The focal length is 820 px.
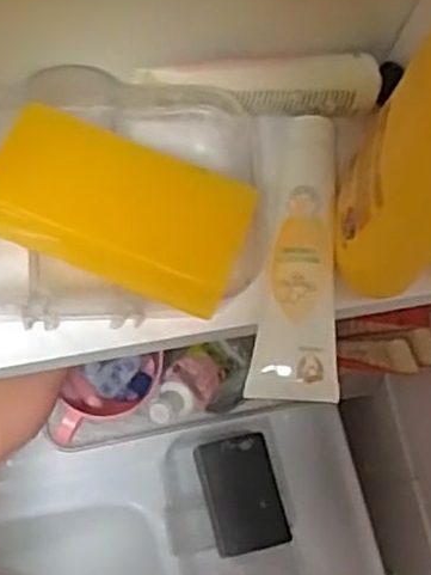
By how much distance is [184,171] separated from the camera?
308 mm

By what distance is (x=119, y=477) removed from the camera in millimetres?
662

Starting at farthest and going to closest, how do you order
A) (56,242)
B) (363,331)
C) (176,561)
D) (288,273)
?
(176,561) > (363,331) > (288,273) > (56,242)

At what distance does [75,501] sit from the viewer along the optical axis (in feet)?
2.222

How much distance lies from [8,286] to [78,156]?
0.059m

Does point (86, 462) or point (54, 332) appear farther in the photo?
point (86, 462)

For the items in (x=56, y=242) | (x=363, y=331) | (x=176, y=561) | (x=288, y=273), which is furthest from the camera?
(x=176, y=561)

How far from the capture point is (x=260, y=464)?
2.011 feet

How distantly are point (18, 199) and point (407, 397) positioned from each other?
39.8 centimetres

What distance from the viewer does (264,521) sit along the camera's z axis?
604mm

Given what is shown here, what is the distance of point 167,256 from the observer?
29.7 centimetres

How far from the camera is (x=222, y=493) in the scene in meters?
0.610

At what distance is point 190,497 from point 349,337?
7.60 inches

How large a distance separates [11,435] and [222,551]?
0.840 feet

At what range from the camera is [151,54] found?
331 mm

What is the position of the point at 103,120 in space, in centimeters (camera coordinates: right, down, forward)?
(-4.4, -6.5, 32.7)

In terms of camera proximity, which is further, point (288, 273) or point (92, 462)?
point (92, 462)

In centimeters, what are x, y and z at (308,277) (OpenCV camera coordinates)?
(3.4, -0.3, 31.6)

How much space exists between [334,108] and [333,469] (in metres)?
0.372

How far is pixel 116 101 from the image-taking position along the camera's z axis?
1.076 ft

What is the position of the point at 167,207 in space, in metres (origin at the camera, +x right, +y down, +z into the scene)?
(-0.018, -0.029, 0.303)

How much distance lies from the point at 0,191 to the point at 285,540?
1.346ft
